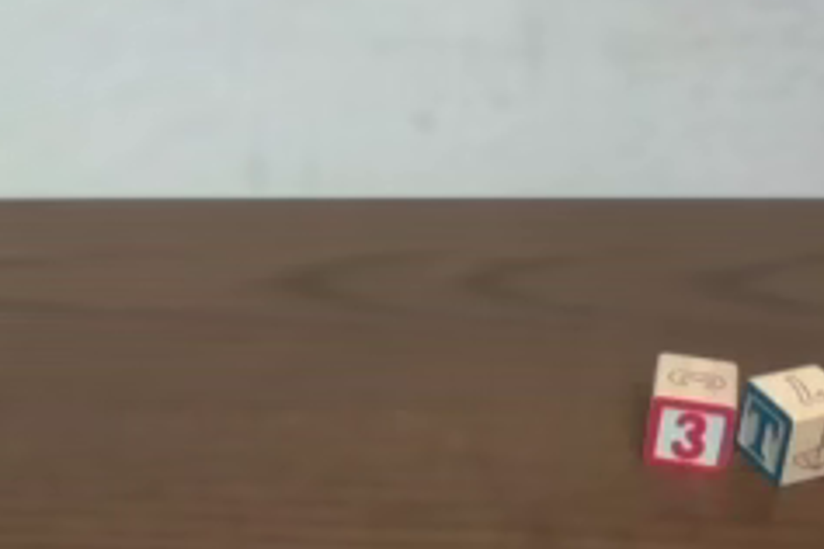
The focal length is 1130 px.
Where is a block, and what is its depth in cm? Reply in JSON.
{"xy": [797, 404], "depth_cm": 39.2}
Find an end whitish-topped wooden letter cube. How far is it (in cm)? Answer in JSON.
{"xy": [697, 383], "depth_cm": 40.4}
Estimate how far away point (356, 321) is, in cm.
49.8
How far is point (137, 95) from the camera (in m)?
0.565
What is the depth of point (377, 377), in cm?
46.2
